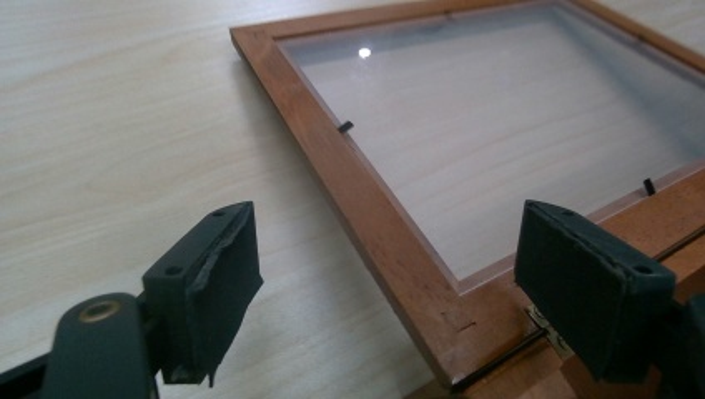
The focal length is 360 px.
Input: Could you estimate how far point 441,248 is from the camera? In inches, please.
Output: Maybe 6.5 inches.
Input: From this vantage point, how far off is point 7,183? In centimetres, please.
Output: Roughly 14.5 centimetres from the viewpoint.
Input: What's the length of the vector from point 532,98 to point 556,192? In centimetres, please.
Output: 7.0 centimetres or so.
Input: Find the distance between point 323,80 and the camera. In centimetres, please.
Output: Around 20.5 centimetres.
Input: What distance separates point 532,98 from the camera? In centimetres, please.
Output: Maybe 23.0 centimetres.
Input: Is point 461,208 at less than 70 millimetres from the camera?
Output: no
